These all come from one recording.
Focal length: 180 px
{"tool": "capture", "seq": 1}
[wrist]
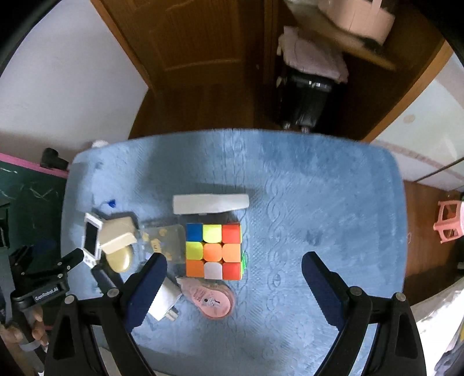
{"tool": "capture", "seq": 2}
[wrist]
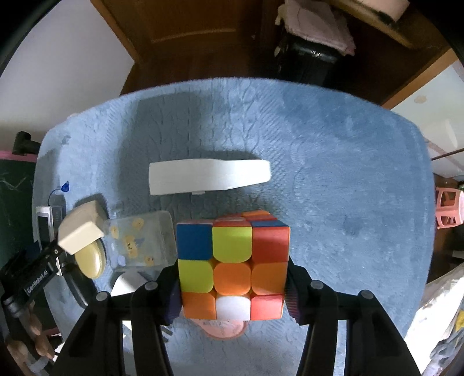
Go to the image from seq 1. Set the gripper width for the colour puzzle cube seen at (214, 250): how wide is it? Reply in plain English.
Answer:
Probably around 5.3 centimeters.
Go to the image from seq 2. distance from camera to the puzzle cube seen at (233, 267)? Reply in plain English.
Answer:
About 8.0 centimeters.
